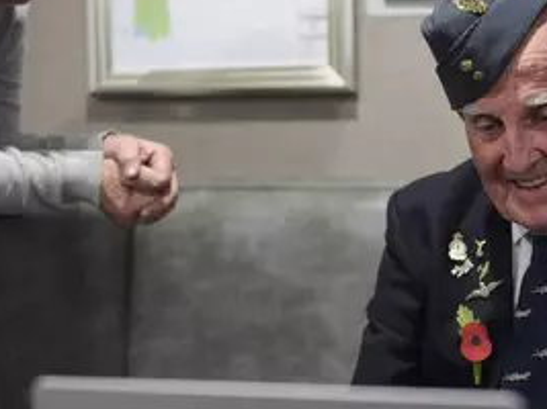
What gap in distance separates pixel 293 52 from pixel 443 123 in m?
0.32

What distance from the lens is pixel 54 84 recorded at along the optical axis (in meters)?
2.60

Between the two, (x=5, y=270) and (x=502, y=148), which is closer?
(x=502, y=148)

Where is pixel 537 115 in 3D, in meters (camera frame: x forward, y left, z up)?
(1.40, -0.30, 0.10)

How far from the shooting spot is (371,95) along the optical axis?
238 centimetres

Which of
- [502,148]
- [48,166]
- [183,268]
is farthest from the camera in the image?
[183,268]

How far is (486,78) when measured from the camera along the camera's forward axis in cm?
140

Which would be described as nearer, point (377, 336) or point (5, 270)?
point (377, 336)

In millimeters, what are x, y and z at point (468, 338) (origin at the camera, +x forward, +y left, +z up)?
(1484, -233, -161)

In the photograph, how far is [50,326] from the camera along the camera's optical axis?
82.2 inches

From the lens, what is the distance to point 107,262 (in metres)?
2.26

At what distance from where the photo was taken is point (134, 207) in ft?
6.33

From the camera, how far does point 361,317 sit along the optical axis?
7.08ft

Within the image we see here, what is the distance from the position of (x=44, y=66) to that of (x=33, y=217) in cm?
64

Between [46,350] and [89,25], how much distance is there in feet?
2.51

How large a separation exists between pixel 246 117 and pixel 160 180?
0.58 metres

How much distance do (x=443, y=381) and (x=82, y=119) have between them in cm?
127

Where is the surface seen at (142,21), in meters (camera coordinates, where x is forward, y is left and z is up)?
(2.52, 0.26, 0.37)

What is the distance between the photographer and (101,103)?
8.45 feet

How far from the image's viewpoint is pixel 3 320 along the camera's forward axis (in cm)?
195

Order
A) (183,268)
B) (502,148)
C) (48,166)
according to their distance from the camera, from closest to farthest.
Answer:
(502,148) → (48,166) → (183,268)

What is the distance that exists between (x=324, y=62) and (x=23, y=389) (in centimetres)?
84

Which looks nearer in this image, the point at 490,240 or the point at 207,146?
the point at 490,240
